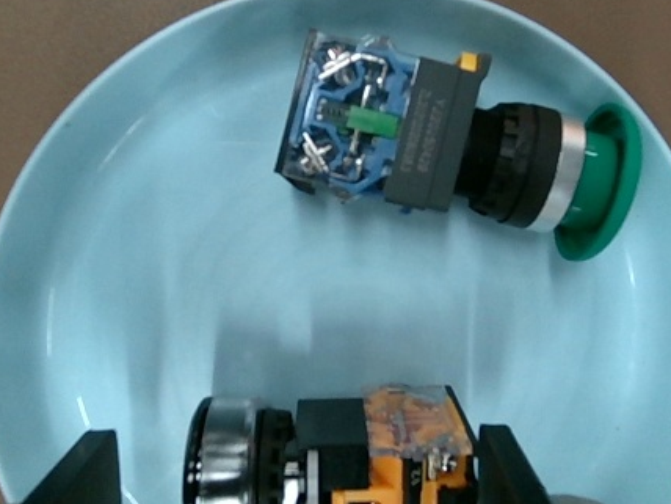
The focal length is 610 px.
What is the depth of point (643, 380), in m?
0.166
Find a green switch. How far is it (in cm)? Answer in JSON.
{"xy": [455, 148], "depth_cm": 13.4}
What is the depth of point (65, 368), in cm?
16.2
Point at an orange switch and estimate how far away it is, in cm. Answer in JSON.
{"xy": [336, 478], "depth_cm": 13.5}
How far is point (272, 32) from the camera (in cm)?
14.9
